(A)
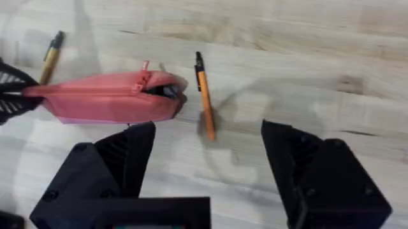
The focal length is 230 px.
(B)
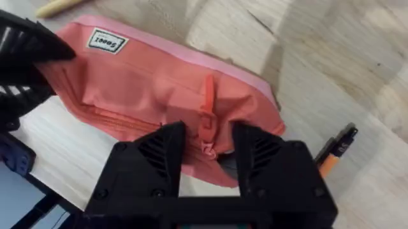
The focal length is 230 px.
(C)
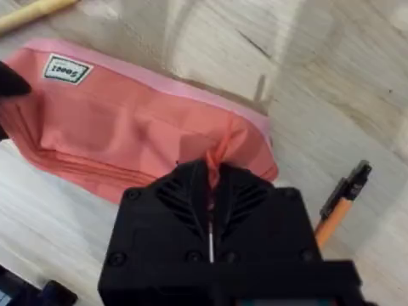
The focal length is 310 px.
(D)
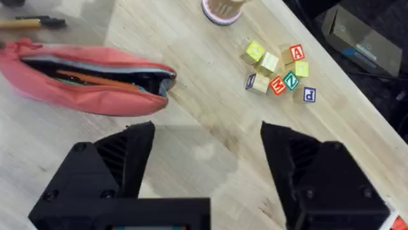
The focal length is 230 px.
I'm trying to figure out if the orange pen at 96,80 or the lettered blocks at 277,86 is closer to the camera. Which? Closer: the orange pen
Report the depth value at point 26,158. 13.5 in.
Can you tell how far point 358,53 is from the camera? That's 61.6 in.
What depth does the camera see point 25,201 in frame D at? Around 13.4 in.
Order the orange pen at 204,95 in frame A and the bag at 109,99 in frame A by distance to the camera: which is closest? The bag is closer.
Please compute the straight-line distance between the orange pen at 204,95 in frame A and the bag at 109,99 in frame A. 5.6 in or so.
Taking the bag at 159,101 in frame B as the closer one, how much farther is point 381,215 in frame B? That's about 1.8 in.
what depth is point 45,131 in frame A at It's 17.0 in away.
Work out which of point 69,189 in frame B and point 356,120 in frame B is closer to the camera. Point 356,120 in frame B is nearer the lens.
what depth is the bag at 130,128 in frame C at Its depth is about 8.8 in.
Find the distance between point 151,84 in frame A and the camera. Roughly 13.1 in from the viewpoint.
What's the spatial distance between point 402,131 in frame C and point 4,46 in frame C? Around 13.2 in, point to point.
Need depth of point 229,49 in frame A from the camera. Estimated at 14.9 in.
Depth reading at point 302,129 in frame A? Roughly 14.5 in from the viewpoint.
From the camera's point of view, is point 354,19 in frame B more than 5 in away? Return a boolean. true
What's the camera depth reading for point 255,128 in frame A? Around 14.9 in.
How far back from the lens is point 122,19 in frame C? Estimated at 9.4 in.
